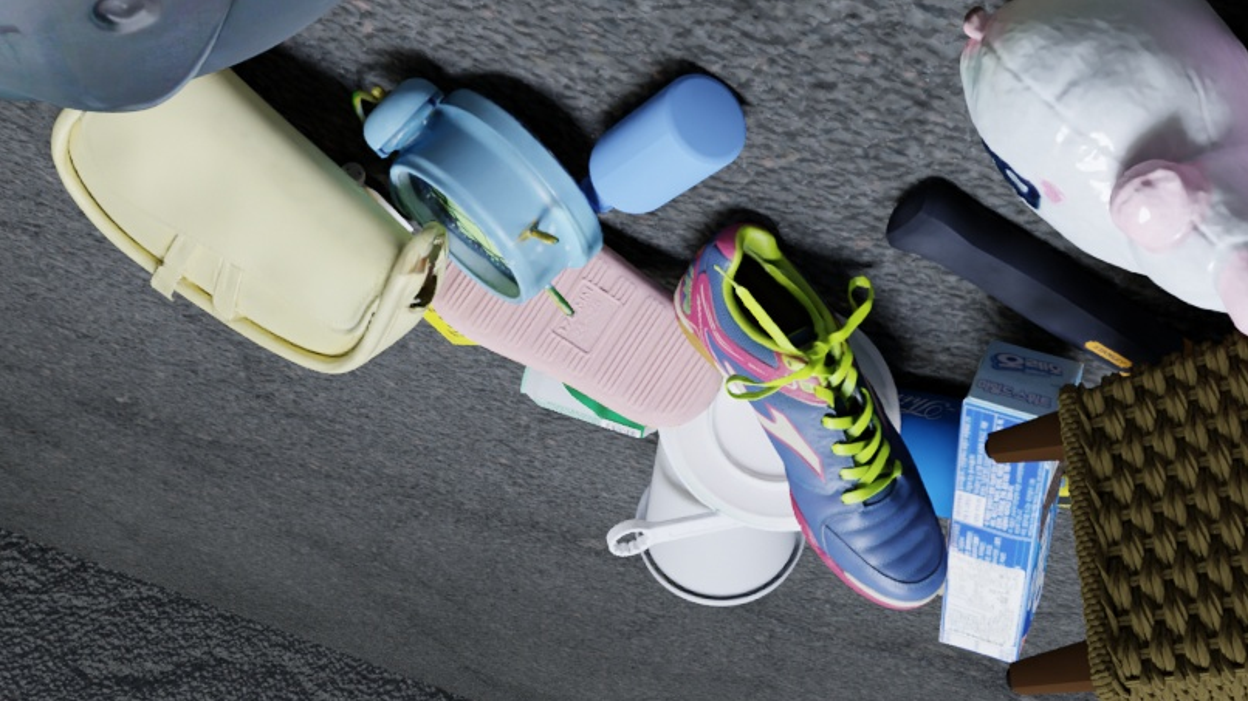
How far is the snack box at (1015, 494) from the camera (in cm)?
84.8
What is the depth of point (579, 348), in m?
0.84
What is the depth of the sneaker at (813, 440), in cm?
80.5
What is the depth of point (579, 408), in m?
1.00
